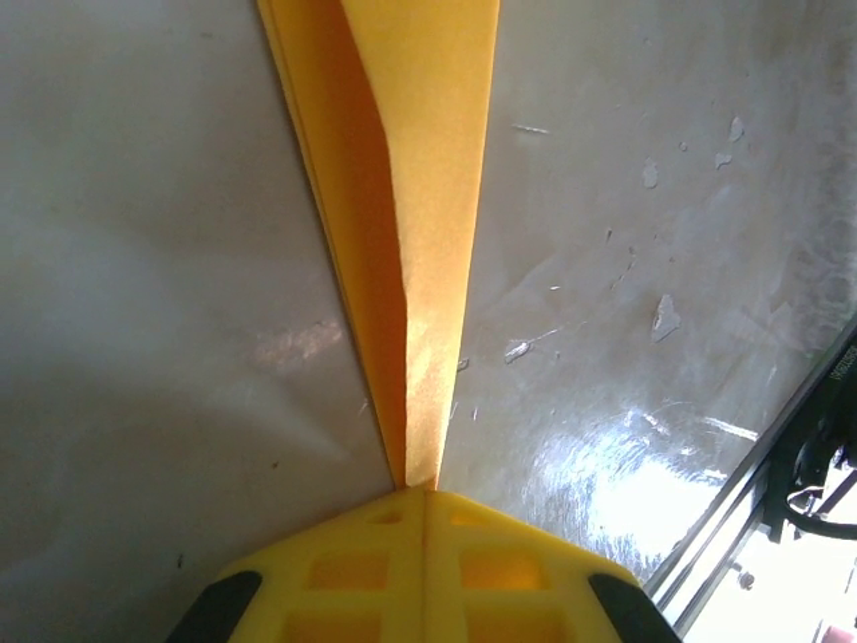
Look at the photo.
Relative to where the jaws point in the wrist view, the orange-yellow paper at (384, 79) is 7.1 cm up.
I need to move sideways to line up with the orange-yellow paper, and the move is 0.5 cm left.
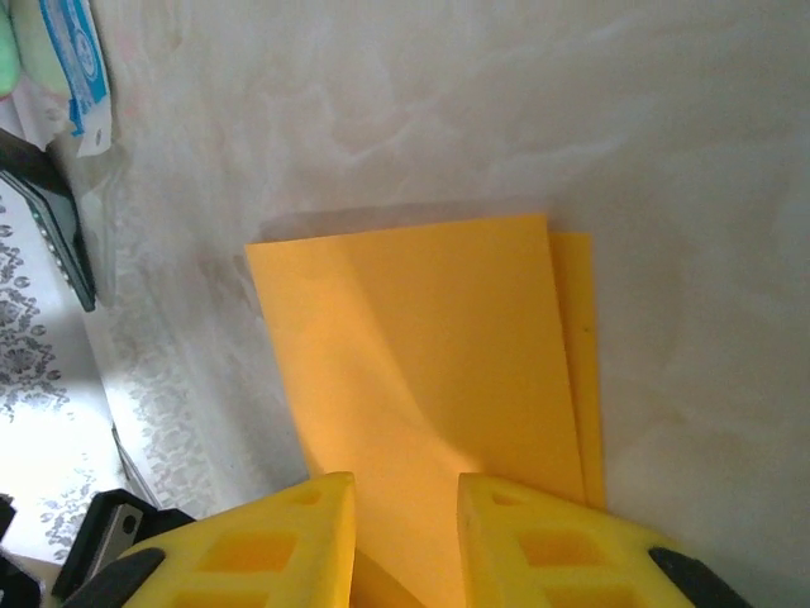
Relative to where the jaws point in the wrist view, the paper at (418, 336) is 2.6 cm up.
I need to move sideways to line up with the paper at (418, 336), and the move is 0.2 cm right.
